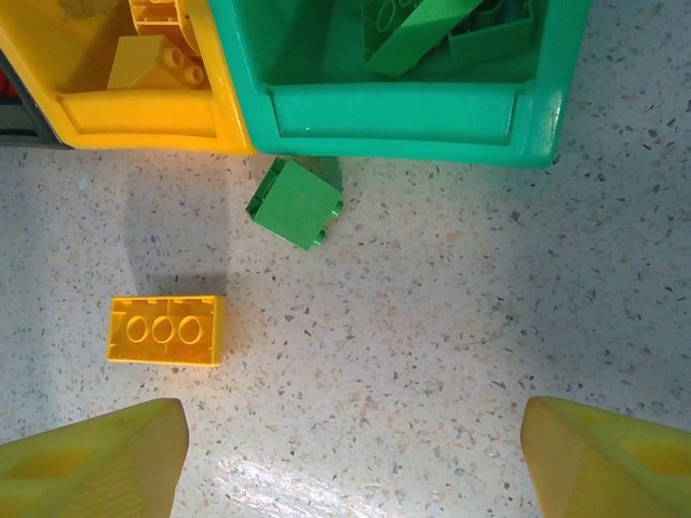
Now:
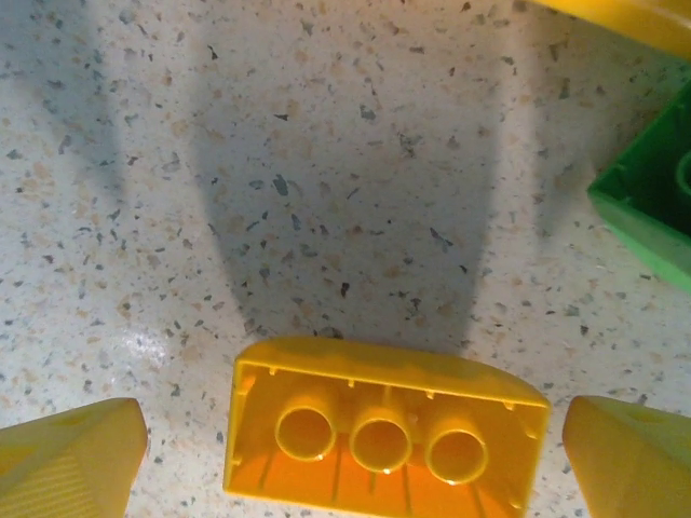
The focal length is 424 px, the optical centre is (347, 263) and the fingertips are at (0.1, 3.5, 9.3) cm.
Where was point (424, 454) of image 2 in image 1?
[178, 332]
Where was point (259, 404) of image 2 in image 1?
[123, 319]
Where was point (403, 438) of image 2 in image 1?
[170, 325]
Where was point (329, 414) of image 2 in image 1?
[145, 319]
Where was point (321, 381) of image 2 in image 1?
[142, 304]
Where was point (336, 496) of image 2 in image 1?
[147, 356]
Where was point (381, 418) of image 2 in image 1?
[163, 317]
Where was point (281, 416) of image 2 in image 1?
[128, 322]
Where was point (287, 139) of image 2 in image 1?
[155, 220]
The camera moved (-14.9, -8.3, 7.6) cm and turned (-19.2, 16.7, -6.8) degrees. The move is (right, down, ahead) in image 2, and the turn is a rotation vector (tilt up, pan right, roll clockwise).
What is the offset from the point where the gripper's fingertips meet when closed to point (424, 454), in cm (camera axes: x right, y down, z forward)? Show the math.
Same point in image 1: (178, 332)
Lens distortion: small
Corrected for the turn = (178, 332) rotated by (19.2, -16.7, 6.8) degrees = (7, 154)
Parallax in x = 7 - 424 = -417 px
Pixels from centre = 7 - 347 = -340 px
Depth = (focal length * move right - pixels from centre * move ahead) / parallax = (424 * (-14.9) - (-340) * 7.6) / (-417) = (-6317.6 - (-2584)) / (-417) = -3733.6 / (-417) = 9.0 cm
Right of the camera = (x - centre x) * depth / focal length = (424 - 347) * 9.0 / 424 = 1.6 cm
Down from the camera = (y - centre y) * depth / focal length = (454 - 263) * 9.0 / 424 = 4.1 cm
From the fingertips = (right, down, depth) - fingertips = (1.6, 4.1, 9.0) - (0.1, 3.5, 9.3) = (1.5, 0.6, -0.3) cm
Is that point where the fingertips would close? yes
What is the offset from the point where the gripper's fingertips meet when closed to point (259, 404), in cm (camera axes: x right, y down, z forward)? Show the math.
Same point in image 1: (123, 319)
Lens distortion: small
Corrected for the turn = (123, 319) rotated by (19.2, -16.7, 6.8) degrees = (-78, 127)
Parallax in x = -78 - 259 = -337 px
Pixels from centre = -78 - 347 = -425 px
Depth = (focal length * move right - pixels from centre * move ahead) / parallax = (424 * (-14.9) - (-425) * 7.6) / (-337) = (-6317.6 - (-3230)) / (-337) = -3087.6 / (-337) = 9.2 cm
Right of the camera = (x - centre x) * depth / focal length = (259 - 347) * 9.2 / 424 = -1.9 cm
Down from the camera = (y - centre y) * depth / focal length = (404 - 263) * 9.2 / 424 = 3.1 cm
From the fingertips = (right, down, depth) - fingertips = (-1.9, 3.1, 9.2) - (0.1, 3.5, 9.3) = (-2.0, -0.4, -0.1) cm
Is that point where the fingertips would close? maybe
